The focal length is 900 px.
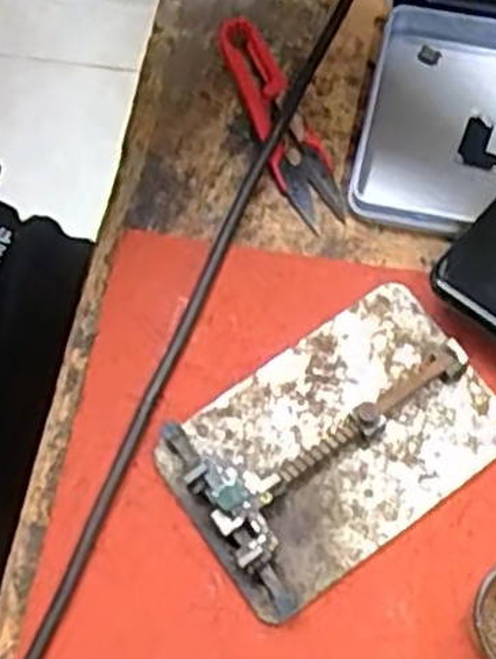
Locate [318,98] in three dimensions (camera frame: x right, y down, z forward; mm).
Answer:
(31, -101, 391)

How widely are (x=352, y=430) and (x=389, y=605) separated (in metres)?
0.06

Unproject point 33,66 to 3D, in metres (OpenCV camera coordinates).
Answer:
(-0.278, -0.346, 1.217)

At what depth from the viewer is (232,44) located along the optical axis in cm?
39.4

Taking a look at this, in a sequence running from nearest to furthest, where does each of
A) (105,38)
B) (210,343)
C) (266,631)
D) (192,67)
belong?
(266,631) → (210,343) → (192,67) → (105,38)

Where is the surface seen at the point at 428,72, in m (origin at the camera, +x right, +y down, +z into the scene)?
(0.080, -0.114, 0.394)

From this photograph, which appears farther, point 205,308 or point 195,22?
point 195,22

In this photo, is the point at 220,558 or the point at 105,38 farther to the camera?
the point at 105,38

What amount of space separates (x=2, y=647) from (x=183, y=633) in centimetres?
6.5

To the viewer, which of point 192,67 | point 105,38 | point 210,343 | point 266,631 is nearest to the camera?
point 266,631

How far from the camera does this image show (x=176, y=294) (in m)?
0.36

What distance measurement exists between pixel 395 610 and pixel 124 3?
107.5cm

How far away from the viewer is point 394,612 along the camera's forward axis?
318mm

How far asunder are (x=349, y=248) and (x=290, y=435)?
8.3 centimetres

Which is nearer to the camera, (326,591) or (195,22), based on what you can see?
(326,591)

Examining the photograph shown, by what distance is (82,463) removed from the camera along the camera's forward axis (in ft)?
1.14

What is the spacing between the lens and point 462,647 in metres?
0.31

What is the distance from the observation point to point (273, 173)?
381 millimetres

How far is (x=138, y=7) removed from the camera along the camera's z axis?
4.014 feet

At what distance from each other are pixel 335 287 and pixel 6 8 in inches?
40.37

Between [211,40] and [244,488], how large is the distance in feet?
0.67

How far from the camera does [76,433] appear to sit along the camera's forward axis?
1.155ft

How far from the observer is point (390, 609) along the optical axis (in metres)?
0.32
